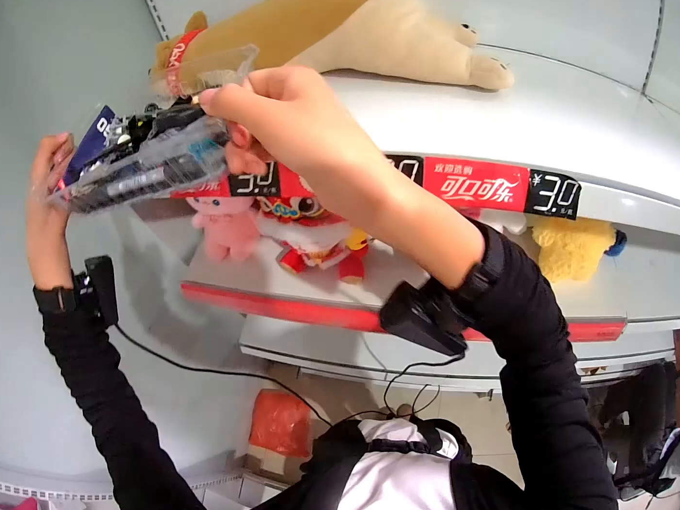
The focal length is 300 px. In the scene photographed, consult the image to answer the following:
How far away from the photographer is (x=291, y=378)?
1.27m

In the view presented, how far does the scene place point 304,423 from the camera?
1.23 metres

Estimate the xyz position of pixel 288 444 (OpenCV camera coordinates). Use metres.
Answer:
(-0.230, 0.870, 1.141)

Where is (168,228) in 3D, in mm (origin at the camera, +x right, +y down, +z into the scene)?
(-352, -53, 536)

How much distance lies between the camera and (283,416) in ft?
4.11

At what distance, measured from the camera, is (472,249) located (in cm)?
16.8

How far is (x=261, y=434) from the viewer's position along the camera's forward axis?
1.19m

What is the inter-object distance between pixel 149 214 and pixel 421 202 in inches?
22.05

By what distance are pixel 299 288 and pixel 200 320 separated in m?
0.57

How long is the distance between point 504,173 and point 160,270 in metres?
0.83

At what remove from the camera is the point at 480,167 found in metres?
0.19

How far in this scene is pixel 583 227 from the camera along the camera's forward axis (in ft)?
1.10

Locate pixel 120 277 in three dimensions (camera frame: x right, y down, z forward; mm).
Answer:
(-568, 61, 614)

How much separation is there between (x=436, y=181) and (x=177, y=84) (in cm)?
35.7

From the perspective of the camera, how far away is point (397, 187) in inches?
5.54

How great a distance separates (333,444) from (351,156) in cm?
57.0

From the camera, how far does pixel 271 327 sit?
2.516 feet

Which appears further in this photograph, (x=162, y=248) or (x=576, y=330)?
(x=162, y=248)

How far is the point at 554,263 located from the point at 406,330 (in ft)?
1.21
